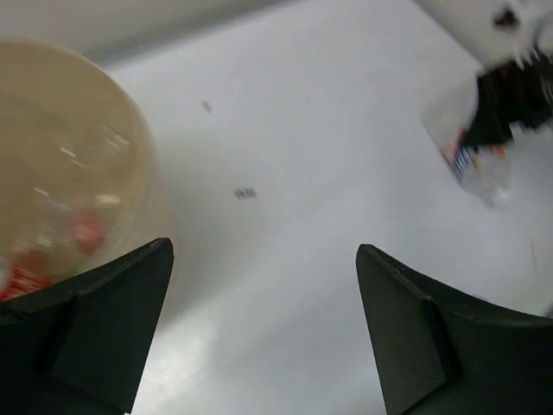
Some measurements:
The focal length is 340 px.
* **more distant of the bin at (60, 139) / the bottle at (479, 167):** bottle
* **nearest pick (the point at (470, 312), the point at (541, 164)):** point at (470, 312)
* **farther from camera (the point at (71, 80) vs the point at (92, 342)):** point at (71, 80)
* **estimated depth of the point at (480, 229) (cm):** 51.2
